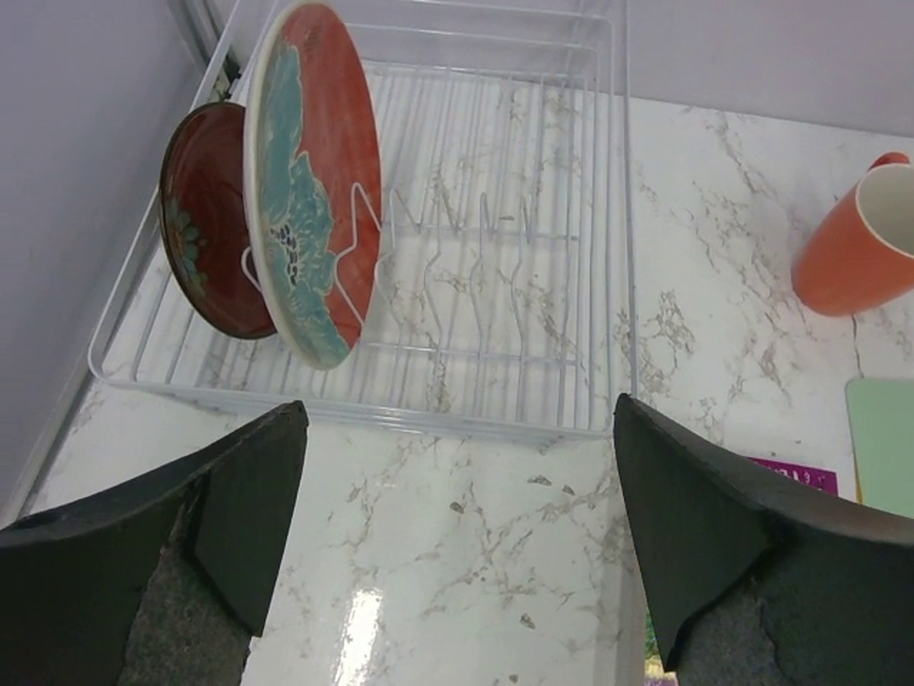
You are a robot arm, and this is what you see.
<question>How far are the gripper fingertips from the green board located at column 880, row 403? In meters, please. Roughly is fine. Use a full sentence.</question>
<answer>The straight-line distance between the gripper tips and the green board is 0.42 m.</answer>
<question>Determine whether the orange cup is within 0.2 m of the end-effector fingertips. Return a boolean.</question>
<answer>False</answer>
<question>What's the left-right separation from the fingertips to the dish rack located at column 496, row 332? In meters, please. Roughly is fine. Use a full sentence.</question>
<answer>Centering the tool tip on the dish rack calls for a sideways translation of 0.03 m to the right.</answer>
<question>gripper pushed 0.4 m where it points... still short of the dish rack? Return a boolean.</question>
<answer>False</answer>
